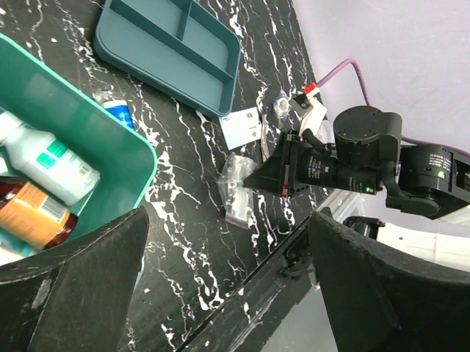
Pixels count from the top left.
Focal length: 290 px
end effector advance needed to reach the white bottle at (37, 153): 10.1 cm
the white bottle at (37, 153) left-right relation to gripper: Left
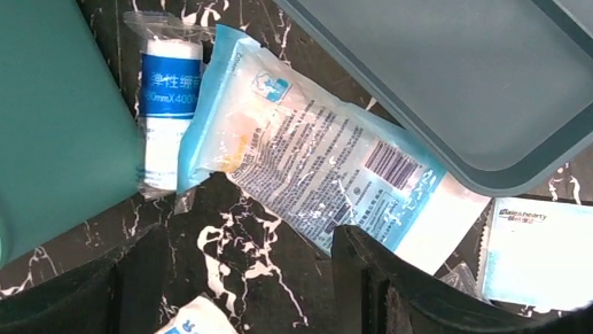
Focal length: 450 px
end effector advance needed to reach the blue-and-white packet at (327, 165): 7.2 cm
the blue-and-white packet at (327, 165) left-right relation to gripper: Right
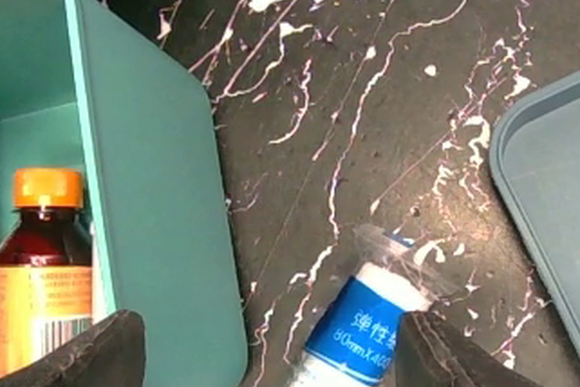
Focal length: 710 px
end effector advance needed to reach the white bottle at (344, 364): 5.4 cm
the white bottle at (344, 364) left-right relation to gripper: Right
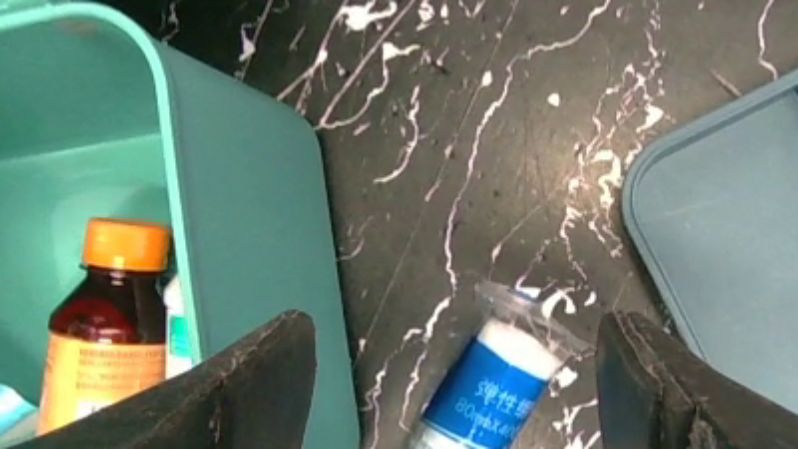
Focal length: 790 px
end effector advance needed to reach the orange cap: 9.4 cm
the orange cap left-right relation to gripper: Left
